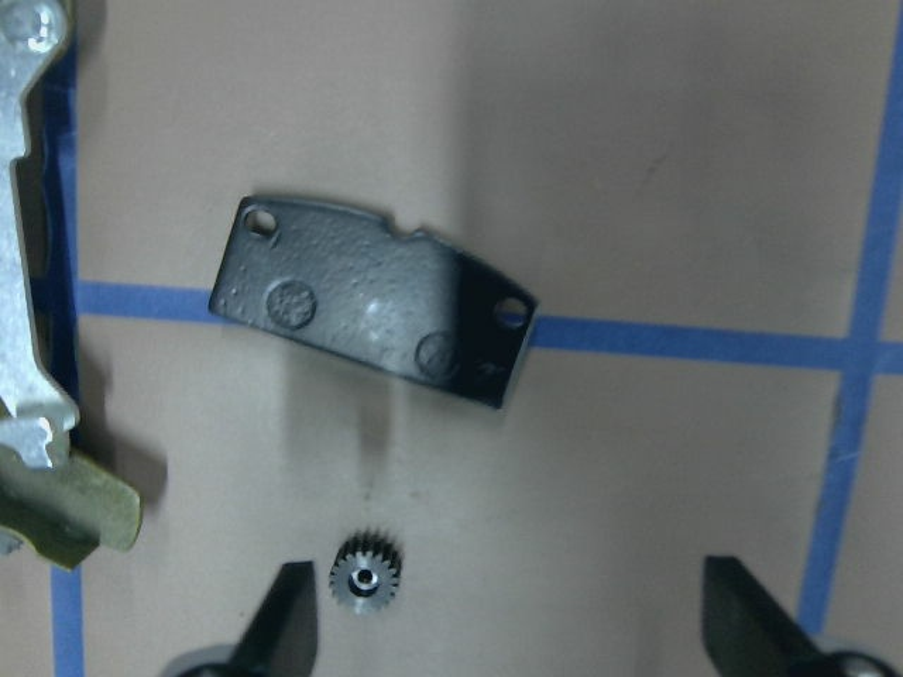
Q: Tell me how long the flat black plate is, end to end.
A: 8.9 cm
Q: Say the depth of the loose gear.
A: 21.1 cm
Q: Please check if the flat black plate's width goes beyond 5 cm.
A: no
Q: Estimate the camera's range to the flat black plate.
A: 18.7 cm
